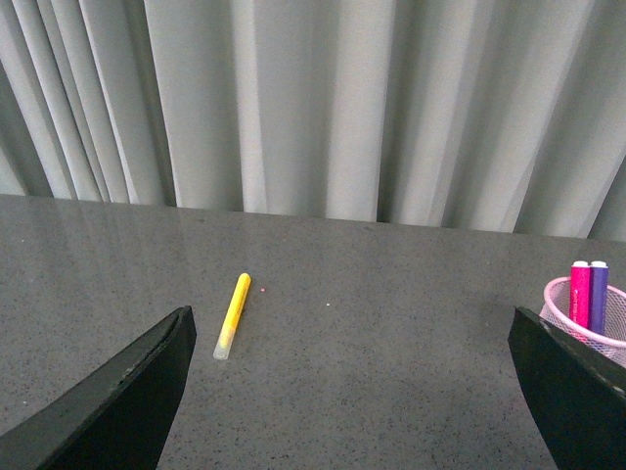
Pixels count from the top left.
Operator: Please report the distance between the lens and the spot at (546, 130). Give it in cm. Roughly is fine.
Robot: 58
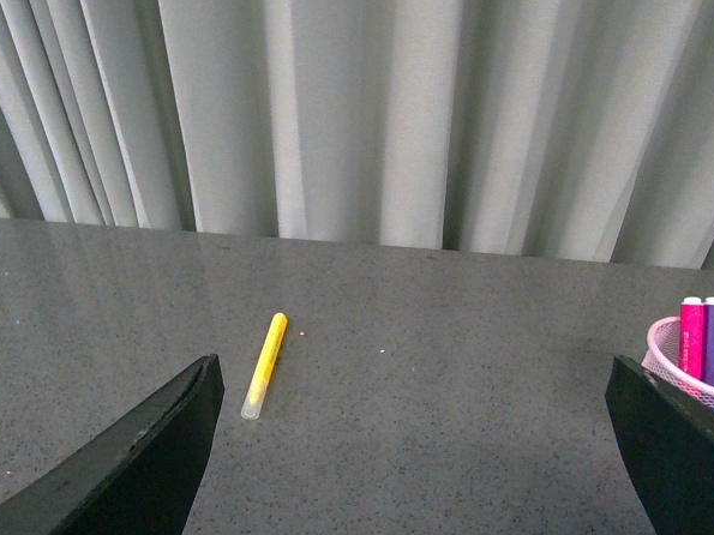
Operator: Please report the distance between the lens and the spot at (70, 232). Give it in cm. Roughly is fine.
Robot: 69
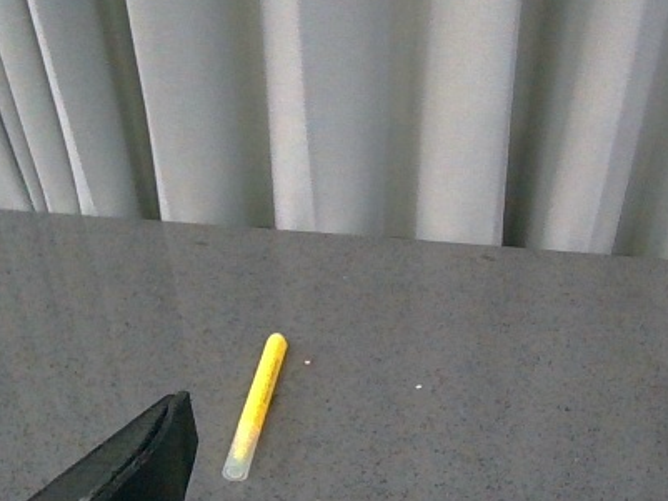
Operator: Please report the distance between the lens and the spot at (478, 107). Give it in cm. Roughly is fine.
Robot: 60
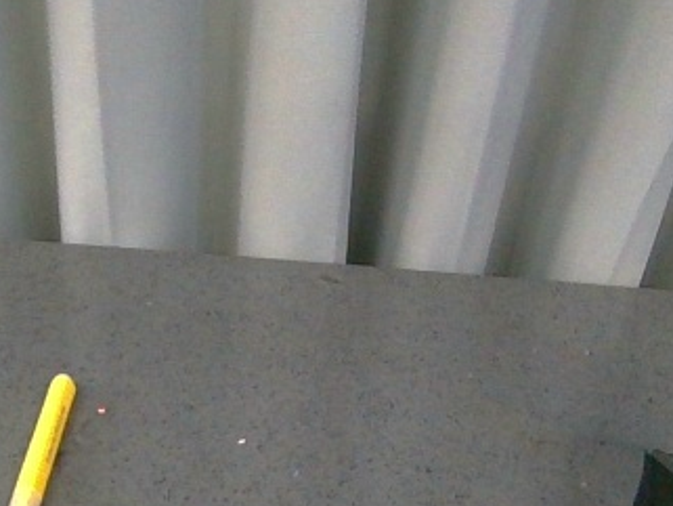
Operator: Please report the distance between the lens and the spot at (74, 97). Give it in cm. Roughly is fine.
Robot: 61
